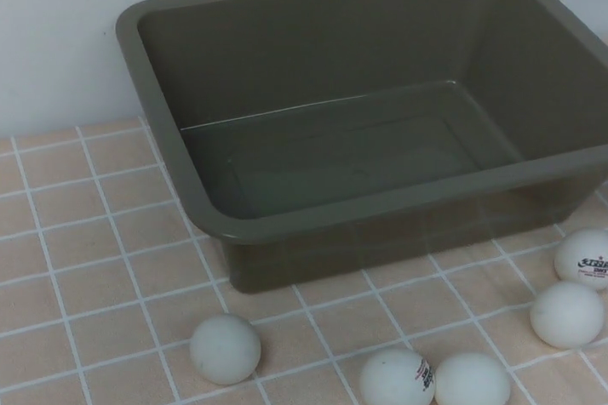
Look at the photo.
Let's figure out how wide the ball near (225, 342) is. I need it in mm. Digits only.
39
